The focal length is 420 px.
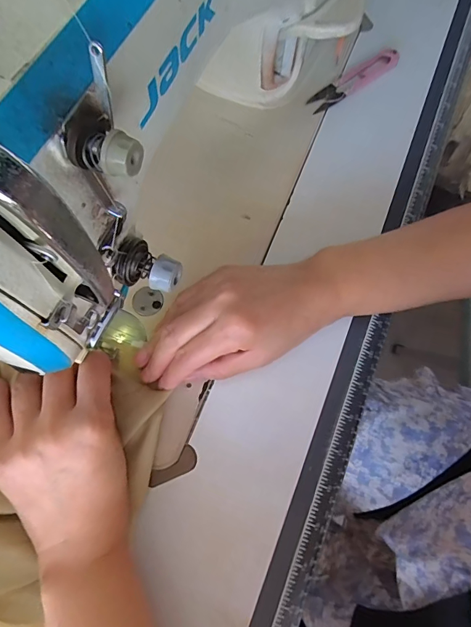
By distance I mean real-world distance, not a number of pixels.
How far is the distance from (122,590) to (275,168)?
33.6cm

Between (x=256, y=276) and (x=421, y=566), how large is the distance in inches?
12.28

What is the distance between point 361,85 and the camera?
1.285 ft

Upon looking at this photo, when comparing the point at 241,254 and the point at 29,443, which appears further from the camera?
the point at 241,254

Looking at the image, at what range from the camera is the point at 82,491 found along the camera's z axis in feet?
0.770

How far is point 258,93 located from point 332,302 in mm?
216

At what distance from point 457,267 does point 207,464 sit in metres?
0.226

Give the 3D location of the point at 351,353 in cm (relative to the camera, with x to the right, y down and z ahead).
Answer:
(8.8, 3.0, 31.5)

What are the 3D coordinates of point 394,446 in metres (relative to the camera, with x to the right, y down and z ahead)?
(0.167, 0.141, 0.440)

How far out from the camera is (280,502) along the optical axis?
28.8cm

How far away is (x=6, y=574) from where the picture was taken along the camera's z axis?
23.5 centimetres

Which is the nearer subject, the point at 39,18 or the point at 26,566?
the point at 39,18

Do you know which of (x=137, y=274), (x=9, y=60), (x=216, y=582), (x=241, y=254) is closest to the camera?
(x=9, y=60)

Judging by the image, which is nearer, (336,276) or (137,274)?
(137,274)

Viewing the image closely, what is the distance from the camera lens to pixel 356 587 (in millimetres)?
446

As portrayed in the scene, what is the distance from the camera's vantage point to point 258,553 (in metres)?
0.277

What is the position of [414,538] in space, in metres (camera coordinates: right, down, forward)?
(0.170, 0.213, 0.396)

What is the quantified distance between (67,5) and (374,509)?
1.659 feet

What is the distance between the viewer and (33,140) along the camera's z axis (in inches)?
5.22

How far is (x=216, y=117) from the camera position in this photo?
384mm

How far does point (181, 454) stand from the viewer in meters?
0.297

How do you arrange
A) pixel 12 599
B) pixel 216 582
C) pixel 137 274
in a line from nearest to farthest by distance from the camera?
1. pixel 137 274
2. pixel 12 599
3. pixel 216 582

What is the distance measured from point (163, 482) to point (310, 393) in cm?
12.3
